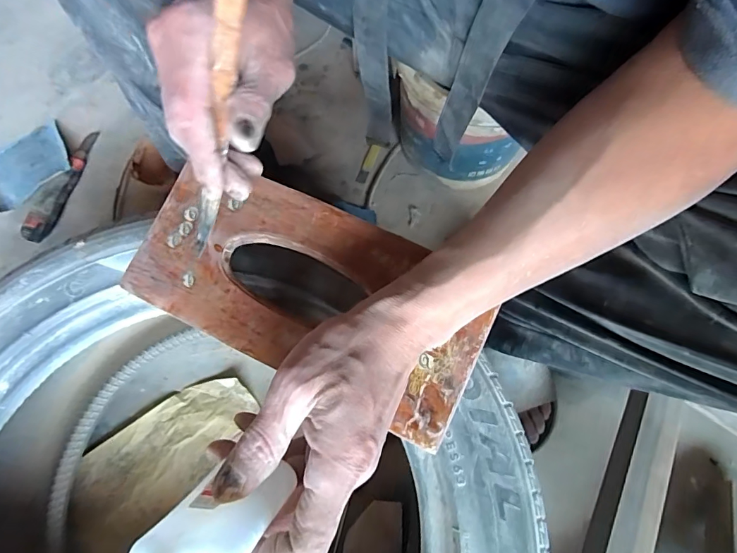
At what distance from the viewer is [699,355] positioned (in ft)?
0.829

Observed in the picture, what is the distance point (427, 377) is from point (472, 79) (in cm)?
25.2

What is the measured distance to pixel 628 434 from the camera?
1.503 ft

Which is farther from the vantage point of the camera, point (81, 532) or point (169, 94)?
point (81, 532)

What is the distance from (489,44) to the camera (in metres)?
0.324

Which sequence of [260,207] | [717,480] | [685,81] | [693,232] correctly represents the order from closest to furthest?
1. [685,81]
2. [693,232]
3. [260,207]
4. [717,480]

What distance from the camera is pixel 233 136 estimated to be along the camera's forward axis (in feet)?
0.752

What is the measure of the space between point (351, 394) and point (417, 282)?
0.070m

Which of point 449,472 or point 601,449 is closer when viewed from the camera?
point 449,472

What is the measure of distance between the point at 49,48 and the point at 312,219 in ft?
2.476

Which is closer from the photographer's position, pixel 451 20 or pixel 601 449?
pixel 451 20

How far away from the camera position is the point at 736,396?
0.834 ft

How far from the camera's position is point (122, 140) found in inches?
26.86

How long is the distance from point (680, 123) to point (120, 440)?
2.127 feet

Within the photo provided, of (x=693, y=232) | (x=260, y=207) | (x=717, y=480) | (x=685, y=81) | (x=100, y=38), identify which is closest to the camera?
(x=685, y=81)

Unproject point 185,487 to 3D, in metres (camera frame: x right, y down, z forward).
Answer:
(-0.229, 0.265, 0.548)

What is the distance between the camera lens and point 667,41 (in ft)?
0.691

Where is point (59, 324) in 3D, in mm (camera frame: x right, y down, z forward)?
(-285, 45, 407)

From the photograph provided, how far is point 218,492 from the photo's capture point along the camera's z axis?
8.15 inches

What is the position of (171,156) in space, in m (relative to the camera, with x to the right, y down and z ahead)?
(-0.232, -0.140, 0.513)

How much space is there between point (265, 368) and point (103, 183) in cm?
38.3

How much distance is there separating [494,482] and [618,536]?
0.149 metres

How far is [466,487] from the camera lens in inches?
13.66
